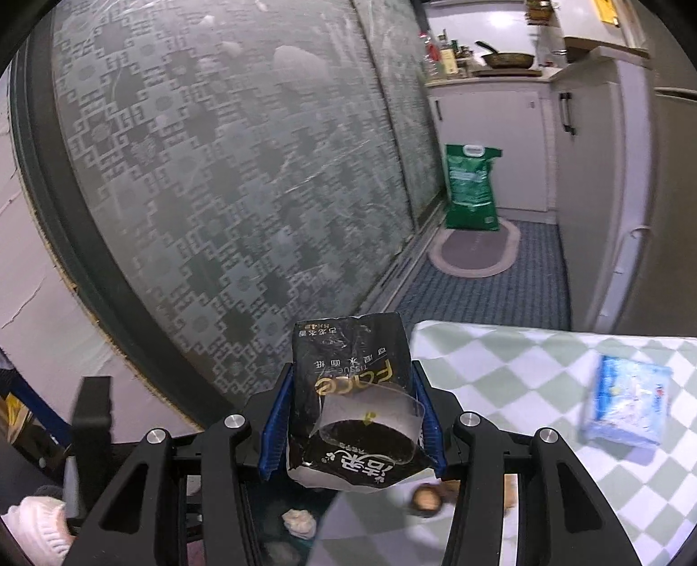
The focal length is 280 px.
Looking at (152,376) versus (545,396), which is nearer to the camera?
(545,396)

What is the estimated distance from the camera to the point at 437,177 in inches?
53.42

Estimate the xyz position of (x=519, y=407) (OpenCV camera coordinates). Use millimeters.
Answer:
(118, 85, 149)

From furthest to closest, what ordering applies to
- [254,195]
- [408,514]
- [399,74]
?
[399,74]
[254,195]
[408,514]

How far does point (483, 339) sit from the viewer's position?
0.196 m

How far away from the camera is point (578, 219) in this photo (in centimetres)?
60.0

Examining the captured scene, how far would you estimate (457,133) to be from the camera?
1112 millimetres

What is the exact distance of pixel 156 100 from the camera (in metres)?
0.276

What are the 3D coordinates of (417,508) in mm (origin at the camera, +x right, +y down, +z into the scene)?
(38, 123, 111)

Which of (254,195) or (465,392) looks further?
(254,195)

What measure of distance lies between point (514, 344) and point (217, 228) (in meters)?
0.445

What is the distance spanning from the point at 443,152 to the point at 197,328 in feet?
4.233

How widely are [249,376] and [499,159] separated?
1329 mm

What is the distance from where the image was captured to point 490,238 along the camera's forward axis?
1.145m

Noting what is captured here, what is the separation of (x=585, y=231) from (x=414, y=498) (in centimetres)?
77.1

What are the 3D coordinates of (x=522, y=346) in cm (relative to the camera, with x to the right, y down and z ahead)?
(13.4, 4.8, 17.8)

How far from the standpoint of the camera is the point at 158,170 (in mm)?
316

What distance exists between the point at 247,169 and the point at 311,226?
20.3cm

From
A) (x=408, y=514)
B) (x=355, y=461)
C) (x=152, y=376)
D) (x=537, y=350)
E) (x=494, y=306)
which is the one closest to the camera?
(x=355, y=461)

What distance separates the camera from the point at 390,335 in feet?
0.382

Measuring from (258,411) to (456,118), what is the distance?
54.88 inches

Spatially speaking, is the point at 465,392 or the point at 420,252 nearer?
the point at 465,392

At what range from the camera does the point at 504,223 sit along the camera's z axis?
3.996 feet
